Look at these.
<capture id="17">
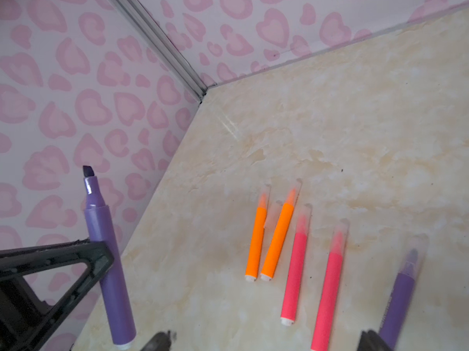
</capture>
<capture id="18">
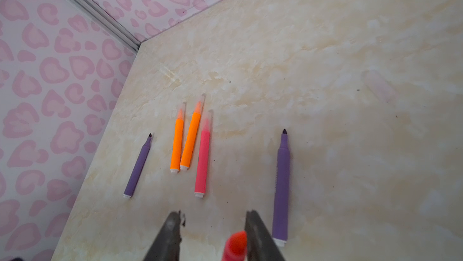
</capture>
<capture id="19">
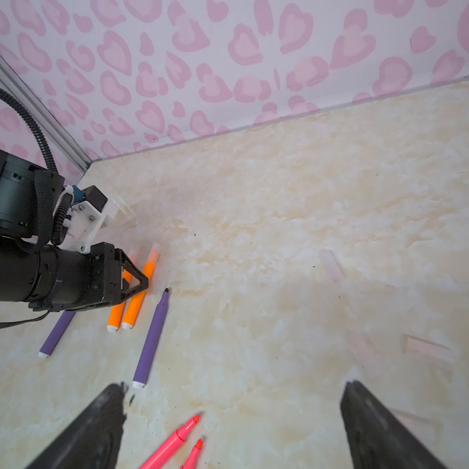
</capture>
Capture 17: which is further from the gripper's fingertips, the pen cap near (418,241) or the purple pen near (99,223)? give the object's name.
pen cap
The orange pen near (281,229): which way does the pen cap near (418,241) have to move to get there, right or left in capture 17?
left
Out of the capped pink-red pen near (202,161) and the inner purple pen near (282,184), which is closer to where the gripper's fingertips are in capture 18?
inner purple pen
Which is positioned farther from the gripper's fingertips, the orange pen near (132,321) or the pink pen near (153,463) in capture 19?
orange pen
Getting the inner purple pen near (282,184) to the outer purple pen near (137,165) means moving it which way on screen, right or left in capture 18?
left
